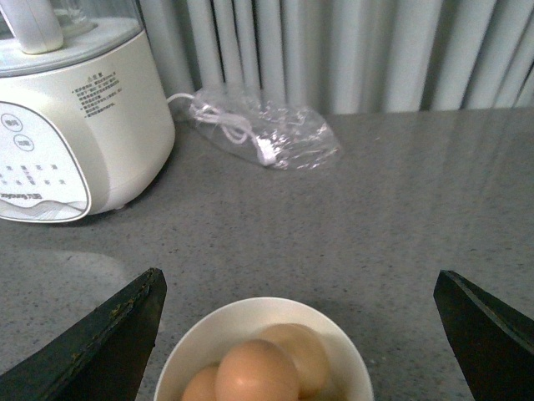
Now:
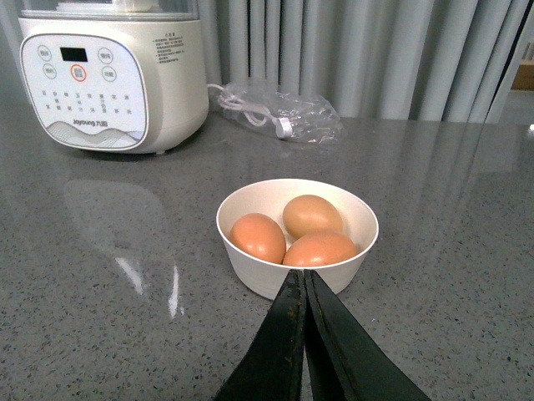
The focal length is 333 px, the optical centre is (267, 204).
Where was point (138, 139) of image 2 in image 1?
[82, 210]
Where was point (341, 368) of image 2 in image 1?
on the gripper
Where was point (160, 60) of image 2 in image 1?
[88, 113]
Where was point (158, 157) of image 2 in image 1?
[118, 213]
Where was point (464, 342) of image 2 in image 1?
out of view
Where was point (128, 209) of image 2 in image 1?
[71, 318]
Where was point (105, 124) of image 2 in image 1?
[38, 196]
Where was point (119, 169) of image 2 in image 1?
[70, 240]
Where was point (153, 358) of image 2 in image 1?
out of view
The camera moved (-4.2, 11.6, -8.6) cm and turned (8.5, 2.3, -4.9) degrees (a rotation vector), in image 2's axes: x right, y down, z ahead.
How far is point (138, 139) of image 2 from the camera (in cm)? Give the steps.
Match in image 1: (82, 210)
Lens distortion: small
Without the rotation = (82, 210) rotated by (-8.5, -2.3, 4.9) degrees = (60, 244)
Parallax in y = 244 - 139 = 105 px
Pixels from centre = 244 - 204 = 40 px
Depth = (focal length * move down - pixels from centre * move ahead) / parallax = (333 * 11.6 - 40 * (-8.6)) / 105 = (3862.8 - (-344)) / 105 = 4206.8 / 105 = 40.1 cm
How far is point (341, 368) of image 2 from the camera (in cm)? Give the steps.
Match in image 1: it moves with the camera, so can't triangulate
Estimated depth ~ 6.3 cm
